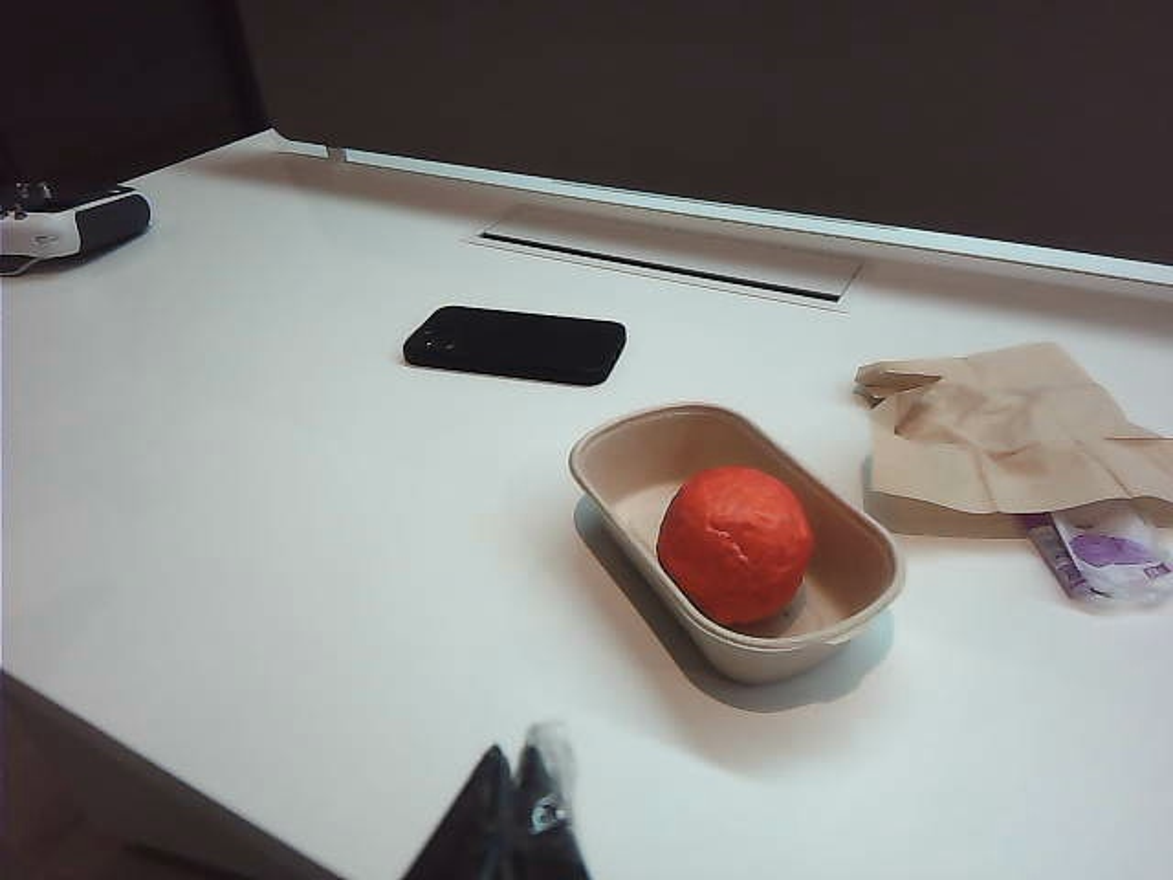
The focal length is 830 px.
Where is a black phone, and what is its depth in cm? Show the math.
Location: (563, 349)
Edges: (410, 334), (618, 355)
Size in pixels = sqrt((618 - 410)^2 + (355 - 334)^2) = 209 px
Actual size: about 16.9 cm
Depth = focal length * actual size / size in pixels = 830 * 16.9 / 209 = 67.1 cm
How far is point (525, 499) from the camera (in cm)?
50.6
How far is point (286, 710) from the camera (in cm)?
38.7
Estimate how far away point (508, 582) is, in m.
0.449
